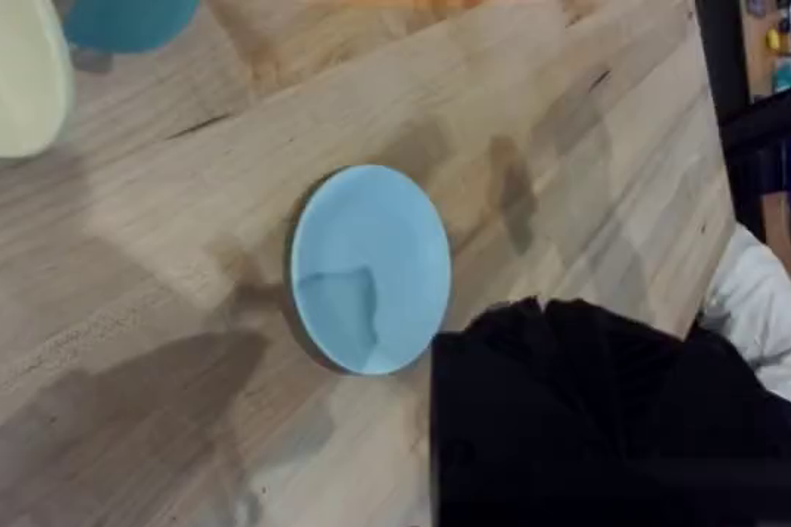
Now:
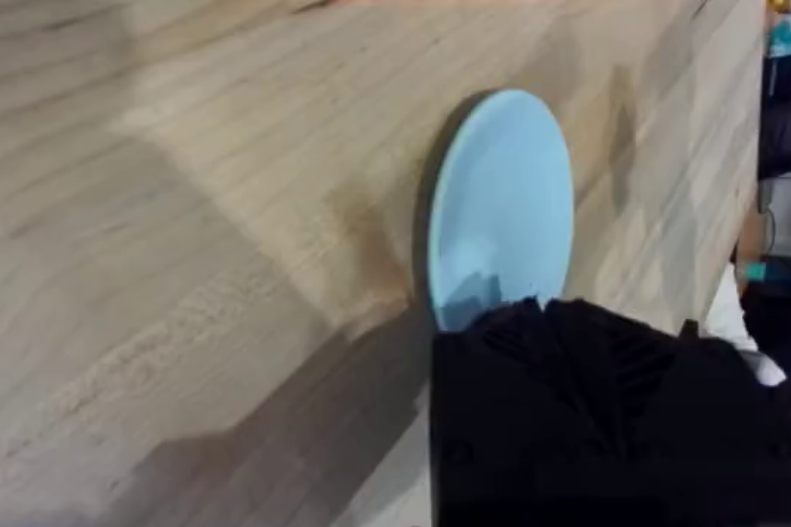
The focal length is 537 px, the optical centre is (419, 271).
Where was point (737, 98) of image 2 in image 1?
[680, 144]
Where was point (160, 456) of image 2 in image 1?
[83, 406]
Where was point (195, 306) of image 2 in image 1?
[106, 314]
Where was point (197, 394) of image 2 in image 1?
[109, 369]
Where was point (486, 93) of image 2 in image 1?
[339, 170]
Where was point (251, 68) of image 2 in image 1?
[141, 172]
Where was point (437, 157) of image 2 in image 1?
[301, 216]
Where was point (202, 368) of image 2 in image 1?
[112, 353]
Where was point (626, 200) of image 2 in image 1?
[530, 239]
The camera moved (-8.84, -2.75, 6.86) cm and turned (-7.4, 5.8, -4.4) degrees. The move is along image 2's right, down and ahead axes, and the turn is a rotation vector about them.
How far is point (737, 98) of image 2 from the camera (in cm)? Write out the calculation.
Match in image 1: (680, 144)
Lens distortion: small
Without the rotation = (680, 144) rotated by (7.4, -5.8, 4.4) degrees = (635, 94)
Shift in x = 635 - 737 = -102 px
Pixels from centre = 635 - 419 = 216 px
Depth = (focal length * move right - pixels from centre * move ahead) / shift = (537 * (-8.84) - 216 * 6.86) / (-102) = (-4747.08 - 1481.76) / (-102) = -6228.84 / (-102) = 61.1 cm
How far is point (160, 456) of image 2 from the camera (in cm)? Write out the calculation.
Match in image 1: (83, 406)
Lens distortion: small
Without the rotation = (83, 406) rotated by (7.4, -5.8, 4.4) degrees = (3, 312)
Shift in x = 3 - 160 = -157 px
Pixels from centre = 3 - 419 = -416 px
Depth = (focal length * move right - pixels from centre * move ahead) / shift = (537 * (-8.84) - (-416) * 6.86) / (-157) = (-4747.08 - (-2853.76)) / (-157) = -1893.32 / (-157) = 12.1 cm
